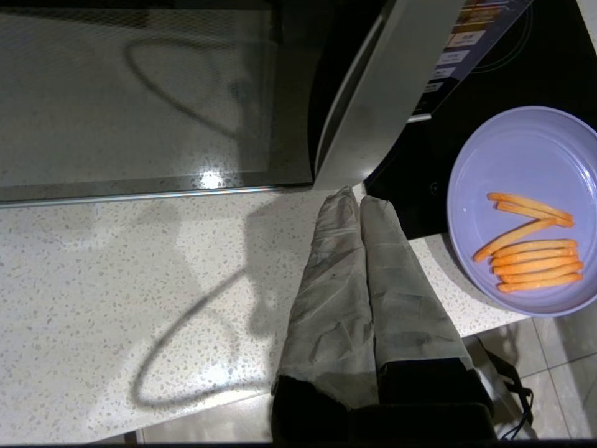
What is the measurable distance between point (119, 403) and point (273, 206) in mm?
210

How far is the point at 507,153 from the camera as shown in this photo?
39.4 centimetres

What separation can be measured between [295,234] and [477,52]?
0.208 metres

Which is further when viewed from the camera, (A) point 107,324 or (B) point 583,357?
(B) point 583,357

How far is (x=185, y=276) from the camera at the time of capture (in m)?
0.363

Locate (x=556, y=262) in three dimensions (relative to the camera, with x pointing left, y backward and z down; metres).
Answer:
(-0.253, -0.382, 0.037)

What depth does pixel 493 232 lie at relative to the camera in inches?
15.06

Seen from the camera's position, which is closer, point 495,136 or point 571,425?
point 495,136

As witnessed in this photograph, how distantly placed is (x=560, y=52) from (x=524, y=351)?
1.053 meters

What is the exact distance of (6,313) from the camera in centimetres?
34.5

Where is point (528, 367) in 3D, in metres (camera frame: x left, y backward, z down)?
(-0.717, -1.211, 0.445)

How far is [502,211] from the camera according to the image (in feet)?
1.266

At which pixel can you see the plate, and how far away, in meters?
(529, 149), 0.396 meters

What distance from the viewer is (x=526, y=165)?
1.298ft

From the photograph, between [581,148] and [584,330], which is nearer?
[581,148]

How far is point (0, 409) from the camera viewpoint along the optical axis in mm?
330

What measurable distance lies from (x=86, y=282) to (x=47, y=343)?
5.7cm

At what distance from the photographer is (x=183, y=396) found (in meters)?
0.343
